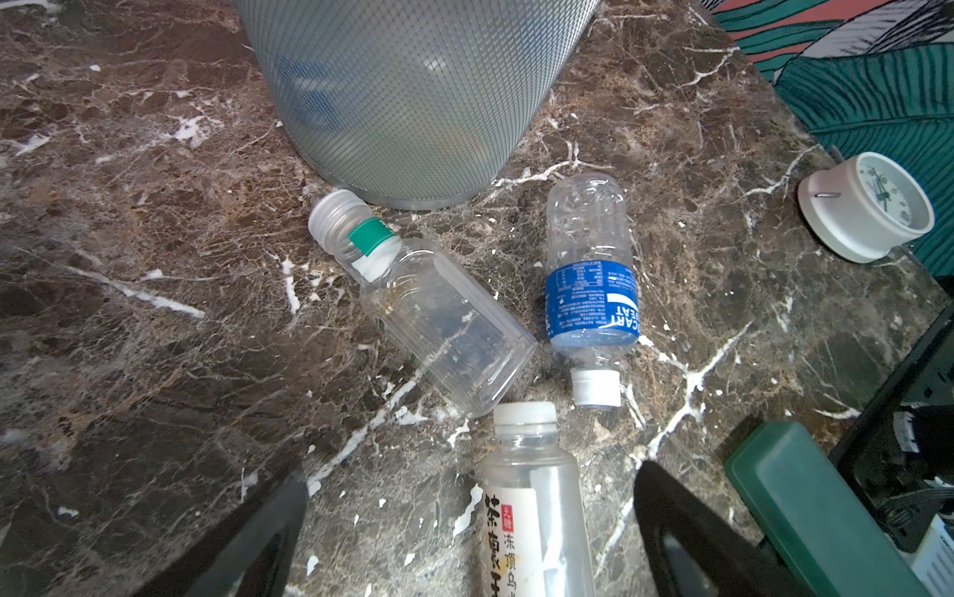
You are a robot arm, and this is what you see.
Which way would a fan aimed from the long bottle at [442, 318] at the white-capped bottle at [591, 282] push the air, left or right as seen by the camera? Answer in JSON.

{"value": "right"}

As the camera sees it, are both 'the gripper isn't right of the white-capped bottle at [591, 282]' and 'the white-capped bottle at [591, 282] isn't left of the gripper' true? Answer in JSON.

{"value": "yes"}

